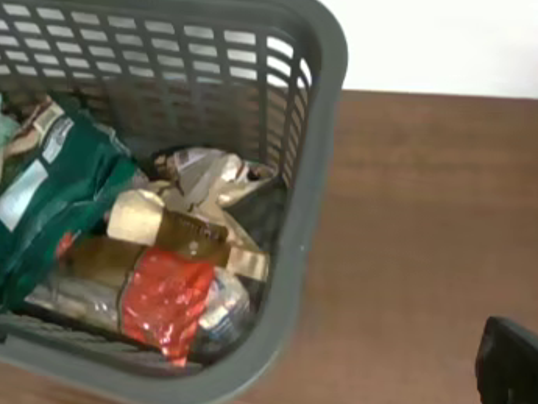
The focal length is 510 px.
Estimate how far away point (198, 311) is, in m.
0.452
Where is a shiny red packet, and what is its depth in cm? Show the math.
Pixel: (166, 292)
Edges: (148, 344), (180, 256)
Apparent size = √((180 - 148)² + (344 - 256)²) = 94 px
True size ≈ 8.1 cm
Distance = focal length · true size / apparent size = 510 · 8.1 / 94 = 43.9 cm
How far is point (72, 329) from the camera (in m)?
0.495
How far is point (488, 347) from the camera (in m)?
0.091
